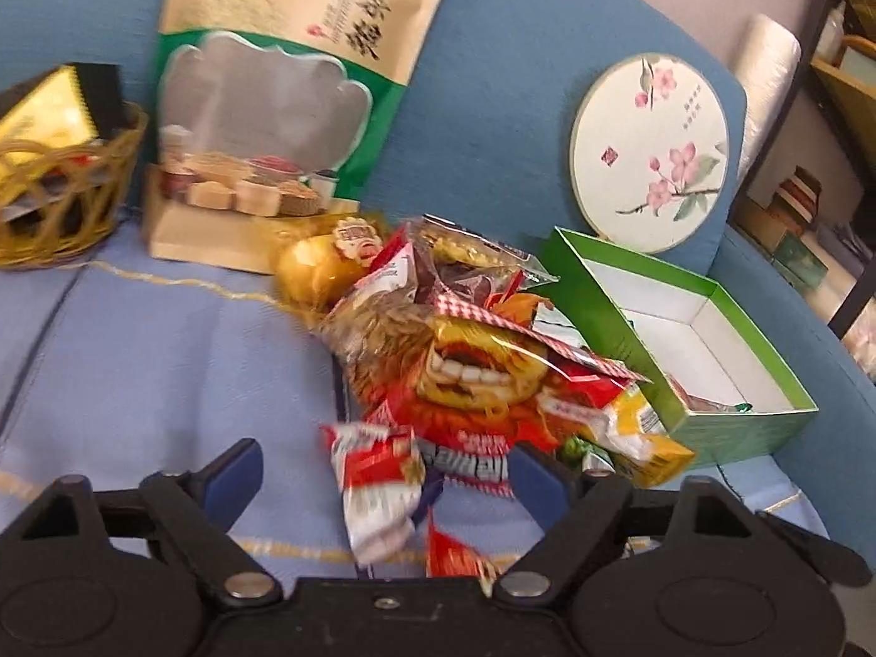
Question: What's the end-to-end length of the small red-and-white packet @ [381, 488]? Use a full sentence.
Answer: At its longest, the small red-and-white packet @ [381, 488] measures roughly 2.1 inches.

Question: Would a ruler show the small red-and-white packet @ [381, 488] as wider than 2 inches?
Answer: no

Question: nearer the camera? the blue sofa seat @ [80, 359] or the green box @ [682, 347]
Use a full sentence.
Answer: Between the blue sofa seat @ [80, 359] and the green box @ [682, 347], the one closer to the camera is the blue sofa seat.

